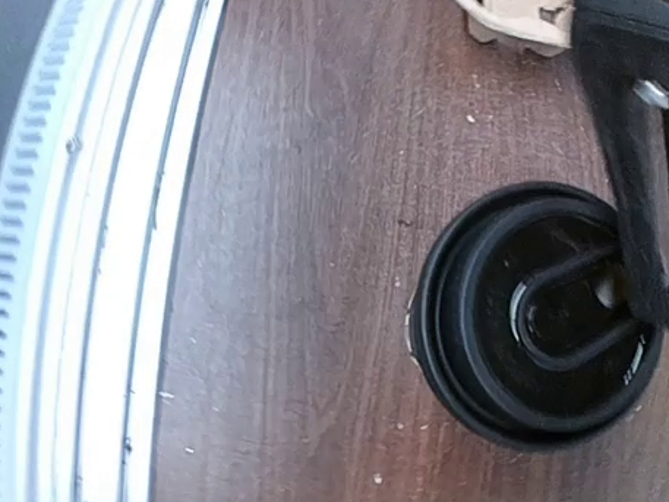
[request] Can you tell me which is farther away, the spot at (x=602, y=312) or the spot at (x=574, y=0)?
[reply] Comparing the spot at (x=574, y=0) and the spot at (x=602, y=312), the more distant object is the spot at (x=602, y=312).
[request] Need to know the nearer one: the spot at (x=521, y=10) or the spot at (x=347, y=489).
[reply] Weighing the spot at (x=521, y=10) against the spot at (x=347, y=489) for camera distance, the nearer is the spot at (x=347, y=489).
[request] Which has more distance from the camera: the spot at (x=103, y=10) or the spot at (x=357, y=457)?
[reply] Of the spot at (x=357, y=457) and the spot at (x=103, y=10), the camera is farther from the spot at (x=103, y=10).
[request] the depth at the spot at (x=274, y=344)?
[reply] The distance between the lens and the spot at (x=274, y=344) is 0.251 m.
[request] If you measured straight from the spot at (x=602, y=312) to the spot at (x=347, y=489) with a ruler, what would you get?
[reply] The vector from the spot at (x=602, y=312) to the spot at (x=347, y=489) has a length of 0.165 m.
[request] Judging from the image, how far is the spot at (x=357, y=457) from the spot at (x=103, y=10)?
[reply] The spot at (x=357, y=457) and the spot at (x=103, y=10) are 0.321 m apart.
